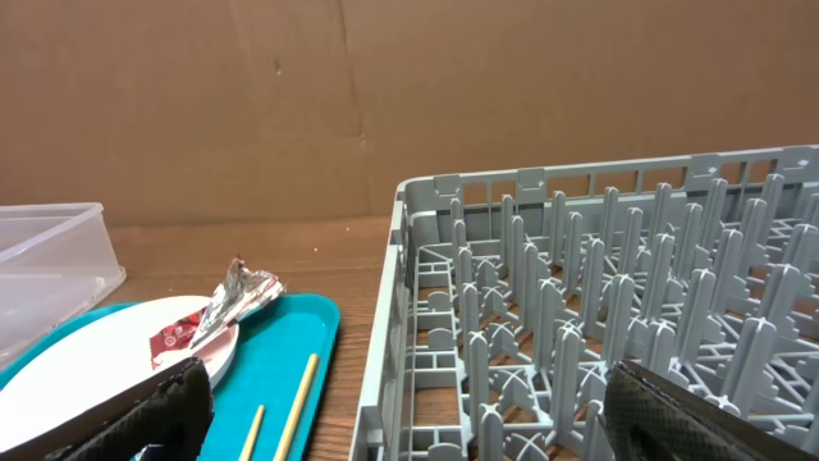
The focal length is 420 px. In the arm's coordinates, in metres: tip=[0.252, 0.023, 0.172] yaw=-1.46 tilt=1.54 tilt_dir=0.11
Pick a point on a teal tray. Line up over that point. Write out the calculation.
Teal tray: pixel (291, 332)
Going straight down, the gripper lands: below the image
Error right in the image: about -0.130 m
Error up in the image: about 0.247 m
Image right, in the arm's axes = (cos(yaw), sin(yaw)) = (cos(-1.46), sin(-1.46)) = (0.111, -0.994)
Image up, in the arm's axes = (-sin(yaw), cos(yaw)) = (0.994, 0.111)
Move = error right * image right + error up * image up = -0.130 * (0.111, -0.994) + 0.247 * (0.994, 0.111) = (0.231, 0.157) m
Target = tip + move = (0.252, 0.023) + (0.231, 0.157) = (0.483, 0.180) m
Length of the move = sqrt(0.231^2 + 0.157^2) = 0.279 m
Lined up to begin with (within 0.02 m)? 0.279 >= 0.02, so no
